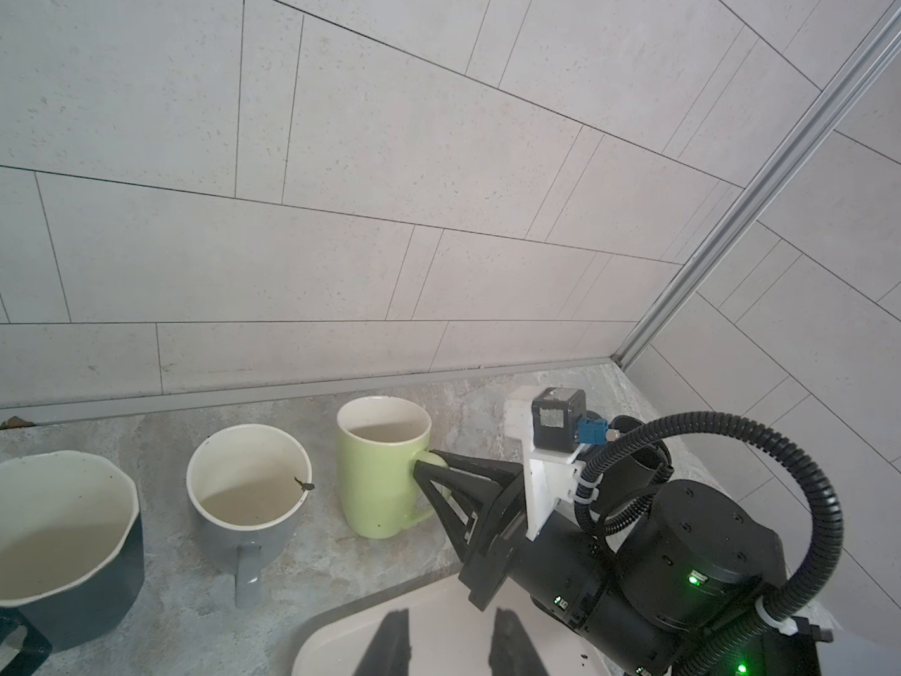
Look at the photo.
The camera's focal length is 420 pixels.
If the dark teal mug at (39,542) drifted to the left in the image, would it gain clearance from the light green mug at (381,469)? yes
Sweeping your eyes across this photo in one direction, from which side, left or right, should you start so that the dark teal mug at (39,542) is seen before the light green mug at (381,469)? left
